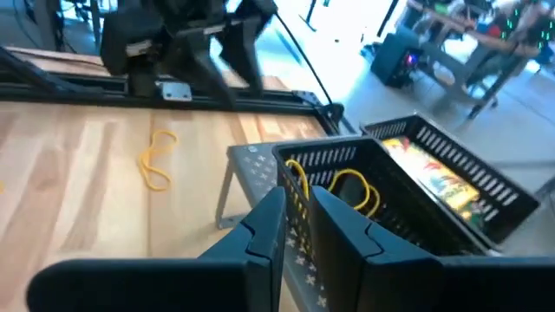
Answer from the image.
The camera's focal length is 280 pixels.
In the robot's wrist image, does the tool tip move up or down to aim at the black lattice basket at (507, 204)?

Down

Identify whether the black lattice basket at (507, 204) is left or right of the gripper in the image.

Right

